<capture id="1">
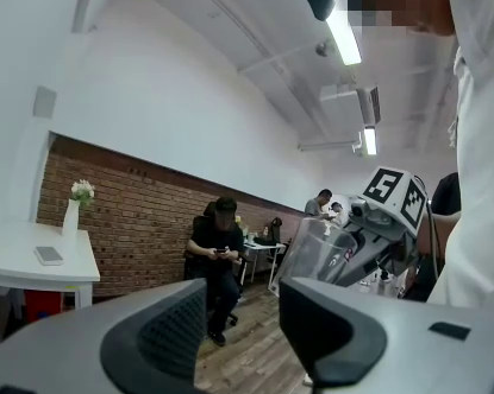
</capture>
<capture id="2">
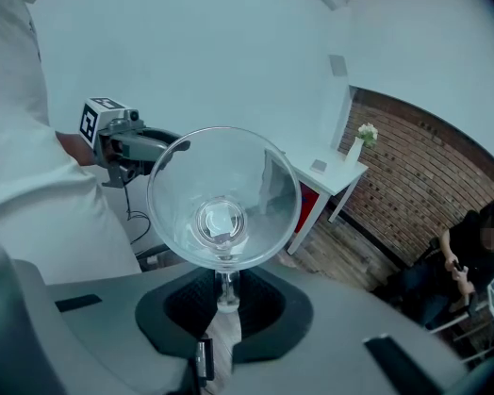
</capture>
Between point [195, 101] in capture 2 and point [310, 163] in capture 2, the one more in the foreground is point [195, 101] in capture 2.
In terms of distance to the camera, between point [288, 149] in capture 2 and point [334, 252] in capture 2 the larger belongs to point [334, 252] in capture 2.
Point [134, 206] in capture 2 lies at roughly 0.75 m from the camera.
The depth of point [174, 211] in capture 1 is 1.79 m.
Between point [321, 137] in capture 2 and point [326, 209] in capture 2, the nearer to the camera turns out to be point [321, 137] in capture 2.
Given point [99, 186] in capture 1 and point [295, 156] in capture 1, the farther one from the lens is point [295, 156] in capture 1.
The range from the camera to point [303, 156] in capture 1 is 3.66 m.
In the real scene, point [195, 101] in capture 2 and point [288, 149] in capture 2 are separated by 0.79 m, point to point.
